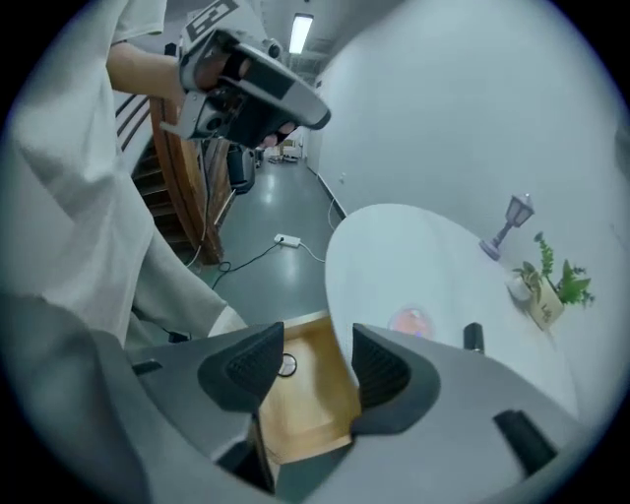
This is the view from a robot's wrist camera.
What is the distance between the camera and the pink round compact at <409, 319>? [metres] It's about 0.146 m away.
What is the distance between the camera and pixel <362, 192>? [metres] It's roughly 1.240 m from the lens.
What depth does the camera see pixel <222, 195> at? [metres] It's roughly 1.438 m from the lens.
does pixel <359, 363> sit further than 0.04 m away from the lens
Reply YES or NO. YES.
